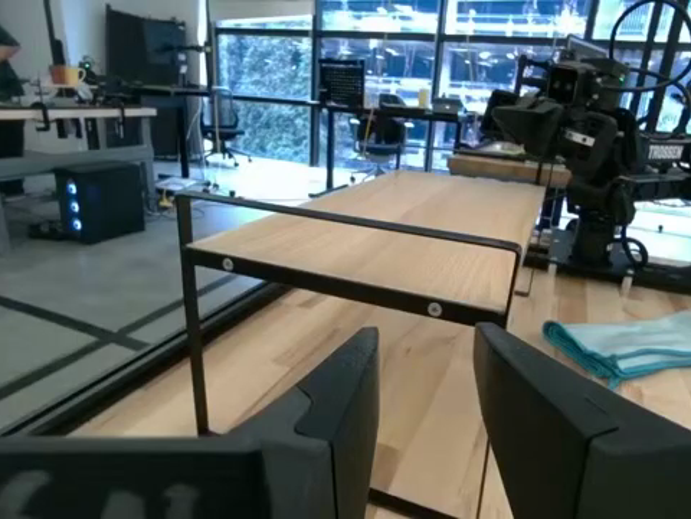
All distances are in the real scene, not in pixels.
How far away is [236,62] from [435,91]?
213.3cm

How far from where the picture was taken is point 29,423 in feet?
1.116

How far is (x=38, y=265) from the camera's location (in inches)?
115.69

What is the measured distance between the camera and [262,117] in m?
5.067

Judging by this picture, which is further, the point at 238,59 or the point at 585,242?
the point at 238,59

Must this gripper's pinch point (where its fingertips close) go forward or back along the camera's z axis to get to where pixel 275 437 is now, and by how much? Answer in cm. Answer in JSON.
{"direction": "back", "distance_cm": 5.0}

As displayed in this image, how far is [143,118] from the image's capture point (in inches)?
145.78

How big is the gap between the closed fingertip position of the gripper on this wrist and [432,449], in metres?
0.269

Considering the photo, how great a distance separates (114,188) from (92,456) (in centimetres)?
373.4

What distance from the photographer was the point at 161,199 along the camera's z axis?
426.1 centimetres

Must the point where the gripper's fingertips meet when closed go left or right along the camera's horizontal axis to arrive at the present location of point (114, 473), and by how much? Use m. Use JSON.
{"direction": "left", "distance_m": 0.037}

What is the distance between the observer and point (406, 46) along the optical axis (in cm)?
421.9

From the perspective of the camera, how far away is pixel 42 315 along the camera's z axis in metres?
2.342

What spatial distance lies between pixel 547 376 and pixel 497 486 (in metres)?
0.282

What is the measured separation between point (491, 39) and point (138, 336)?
11.765ft

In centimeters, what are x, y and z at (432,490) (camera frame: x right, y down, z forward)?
(5.9, 15.5, 30.7)

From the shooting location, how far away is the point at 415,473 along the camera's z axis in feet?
1.051

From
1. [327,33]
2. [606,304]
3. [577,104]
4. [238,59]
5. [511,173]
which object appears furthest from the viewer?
[238,59]

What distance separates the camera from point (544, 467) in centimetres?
6.8

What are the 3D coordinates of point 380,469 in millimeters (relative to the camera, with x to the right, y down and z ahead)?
(25, 147, 325)

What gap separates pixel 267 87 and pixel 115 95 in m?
1.638

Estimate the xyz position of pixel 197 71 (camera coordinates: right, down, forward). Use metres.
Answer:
(-1.342, -1.721, 4.387)

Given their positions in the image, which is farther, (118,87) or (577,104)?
(118,87)

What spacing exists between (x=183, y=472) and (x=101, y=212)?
146.16 inches

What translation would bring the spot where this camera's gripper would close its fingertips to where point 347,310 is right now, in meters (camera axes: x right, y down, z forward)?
(-0.015, 0.041, 0.452)

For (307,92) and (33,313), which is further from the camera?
(307,92)

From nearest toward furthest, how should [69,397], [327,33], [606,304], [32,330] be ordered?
[69,397] < [606,304] < [32,330] < [327,33]
